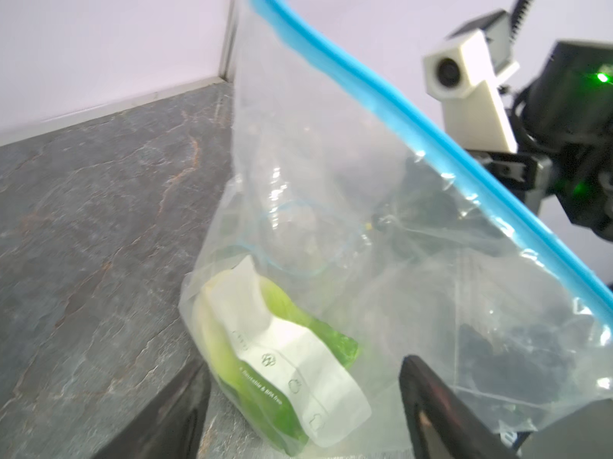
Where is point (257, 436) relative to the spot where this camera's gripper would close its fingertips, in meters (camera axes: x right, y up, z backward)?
(-0.051, -0.158, -0.181)

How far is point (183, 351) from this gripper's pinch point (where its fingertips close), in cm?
24.9

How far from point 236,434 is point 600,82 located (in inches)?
15.68

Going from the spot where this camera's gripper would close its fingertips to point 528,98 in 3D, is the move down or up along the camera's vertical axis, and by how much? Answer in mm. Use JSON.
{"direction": "up", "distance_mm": 140}

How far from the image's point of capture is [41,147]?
34.1cm

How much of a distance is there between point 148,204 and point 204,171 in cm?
11.3

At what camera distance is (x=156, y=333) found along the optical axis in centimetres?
28.6

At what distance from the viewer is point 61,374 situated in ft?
0.773

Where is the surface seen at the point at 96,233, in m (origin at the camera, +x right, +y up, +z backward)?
(-0.260, -0.005, -0.314)

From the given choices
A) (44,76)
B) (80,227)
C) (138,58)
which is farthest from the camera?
(138,58)

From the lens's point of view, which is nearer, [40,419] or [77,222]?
[40,419]

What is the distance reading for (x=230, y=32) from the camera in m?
0.602

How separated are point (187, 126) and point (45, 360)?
0.393 m

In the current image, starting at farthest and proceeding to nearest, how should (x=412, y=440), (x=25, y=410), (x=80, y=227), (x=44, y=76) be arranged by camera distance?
(x=44, y=76) → (x=80, y=227) → (x=25, y=410) → (x=412, y=440)

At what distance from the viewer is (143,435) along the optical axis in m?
0.061

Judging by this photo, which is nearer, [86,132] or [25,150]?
[25,150]

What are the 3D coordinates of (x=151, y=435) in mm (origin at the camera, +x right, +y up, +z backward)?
(-37, -46, -61)

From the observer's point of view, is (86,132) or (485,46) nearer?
(485,46)

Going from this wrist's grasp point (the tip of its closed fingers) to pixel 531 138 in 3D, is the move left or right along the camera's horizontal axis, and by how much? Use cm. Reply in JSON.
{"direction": "right", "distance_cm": 17.0}

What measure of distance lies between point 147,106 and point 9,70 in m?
0.175

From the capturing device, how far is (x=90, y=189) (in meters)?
0.340

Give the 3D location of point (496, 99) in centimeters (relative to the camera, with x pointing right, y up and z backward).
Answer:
(11.9, 7.7, -16.3)

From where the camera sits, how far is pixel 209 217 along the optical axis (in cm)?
40.0

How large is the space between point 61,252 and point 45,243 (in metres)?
0.020

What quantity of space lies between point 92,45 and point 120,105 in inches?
3.32

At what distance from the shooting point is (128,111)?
44.4cm

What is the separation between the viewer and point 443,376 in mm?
267
